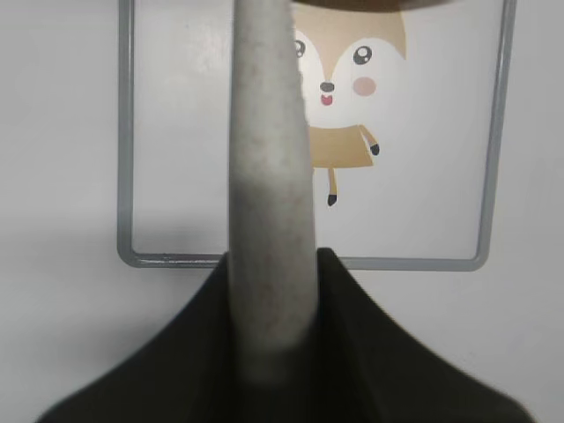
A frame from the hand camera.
- distance from camera to the knife handle seen at (269, 221) in m?
- 0.088 m
- The surface at (291, 293) and the surface at (65, 85): which is further from the camera?
- the surface at (65, 85)
- Depth to the surface at (18, 200), please. Measure in m.
- 0.244 m
